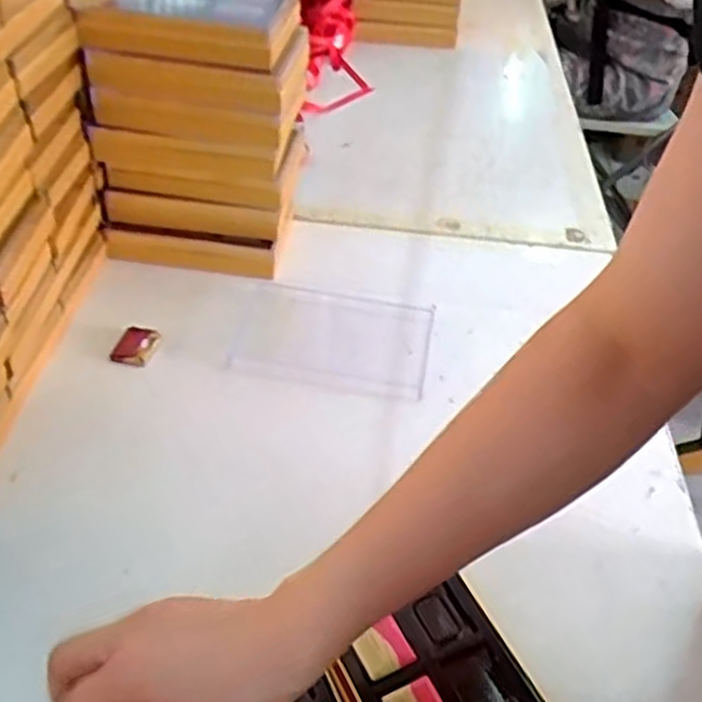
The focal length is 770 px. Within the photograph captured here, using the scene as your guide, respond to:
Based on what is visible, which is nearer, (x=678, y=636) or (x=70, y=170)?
(x=678, y=636)

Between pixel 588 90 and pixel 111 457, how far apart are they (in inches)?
61.74

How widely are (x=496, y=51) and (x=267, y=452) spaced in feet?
3.296

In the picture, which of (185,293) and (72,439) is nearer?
(72,439)

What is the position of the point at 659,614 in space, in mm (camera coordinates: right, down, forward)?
(209, 178, 530)

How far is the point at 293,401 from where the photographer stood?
2.170 feet

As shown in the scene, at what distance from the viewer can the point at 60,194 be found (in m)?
0.653

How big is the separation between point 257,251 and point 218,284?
51 millimetres

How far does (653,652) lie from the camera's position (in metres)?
0.512

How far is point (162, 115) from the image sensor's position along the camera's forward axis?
679mm

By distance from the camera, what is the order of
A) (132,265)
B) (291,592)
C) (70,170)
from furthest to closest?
(132,265), (70,170), (291,592)

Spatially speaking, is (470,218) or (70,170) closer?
(70,170)

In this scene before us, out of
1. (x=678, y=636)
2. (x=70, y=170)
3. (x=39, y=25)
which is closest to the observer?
(x=678, y=636)

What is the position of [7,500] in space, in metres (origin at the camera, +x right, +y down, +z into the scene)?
(-0.250, 0.109, 0.560)

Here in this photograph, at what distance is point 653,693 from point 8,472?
46.6 centimetres

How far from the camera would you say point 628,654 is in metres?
0.509

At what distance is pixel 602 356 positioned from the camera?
365 mm

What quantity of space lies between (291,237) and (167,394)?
242 mm

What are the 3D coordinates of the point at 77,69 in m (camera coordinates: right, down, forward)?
(-0.229, -0.236, 0.642)

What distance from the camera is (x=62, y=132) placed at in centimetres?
64.8

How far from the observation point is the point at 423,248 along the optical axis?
80.8 centimetres

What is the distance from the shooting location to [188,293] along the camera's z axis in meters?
0.745

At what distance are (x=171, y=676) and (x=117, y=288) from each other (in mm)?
457
